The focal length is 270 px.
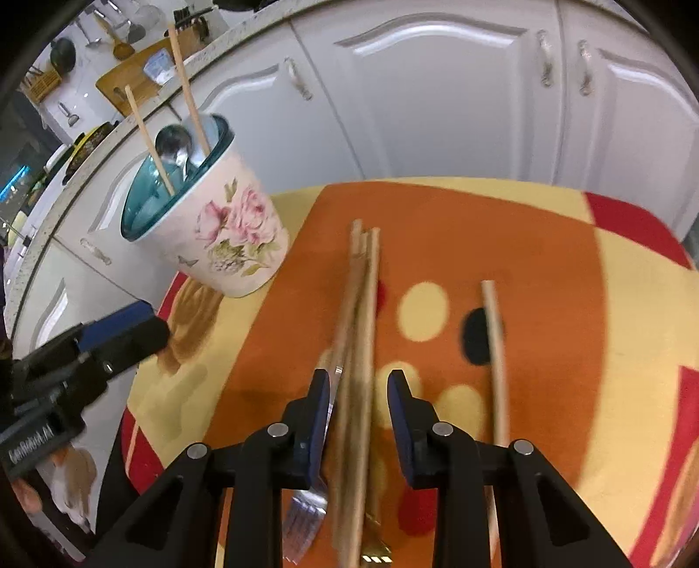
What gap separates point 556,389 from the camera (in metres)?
0.116

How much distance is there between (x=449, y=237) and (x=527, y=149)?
0.403 metres

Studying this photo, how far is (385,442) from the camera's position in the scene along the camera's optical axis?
0.140m

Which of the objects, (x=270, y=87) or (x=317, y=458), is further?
(x=270, y=87)

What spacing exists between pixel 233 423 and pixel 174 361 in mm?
115

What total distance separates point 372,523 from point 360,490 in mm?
24

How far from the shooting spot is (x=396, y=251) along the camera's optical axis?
7.74 inches

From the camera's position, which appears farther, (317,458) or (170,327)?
(170,327)

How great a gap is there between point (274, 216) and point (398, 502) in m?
0.229

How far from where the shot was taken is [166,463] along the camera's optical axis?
0.180 m

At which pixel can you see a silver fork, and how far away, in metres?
[305, 515], 0.129 metres

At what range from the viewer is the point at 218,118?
0.153m

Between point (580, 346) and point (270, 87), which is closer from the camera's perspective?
point (580, 346)

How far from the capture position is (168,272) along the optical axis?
624mm

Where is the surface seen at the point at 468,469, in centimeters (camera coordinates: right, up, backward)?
(3.2, -4.3, -5.9)

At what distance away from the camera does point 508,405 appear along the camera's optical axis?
125 mm

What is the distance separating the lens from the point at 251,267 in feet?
0.682

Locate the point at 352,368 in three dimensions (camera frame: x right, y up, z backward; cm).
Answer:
(0.1, -3.6, -16.5)

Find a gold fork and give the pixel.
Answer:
(375, 555)
